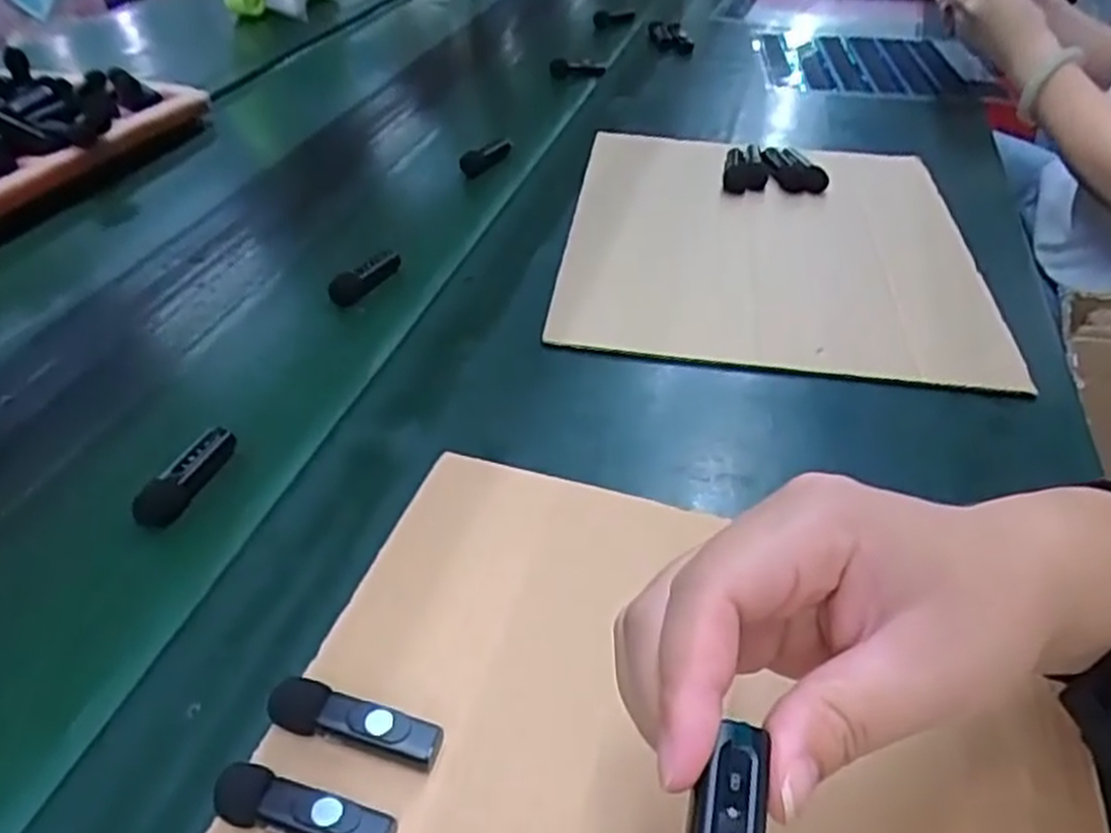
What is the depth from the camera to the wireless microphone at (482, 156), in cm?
74.4
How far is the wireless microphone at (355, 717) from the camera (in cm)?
30.2
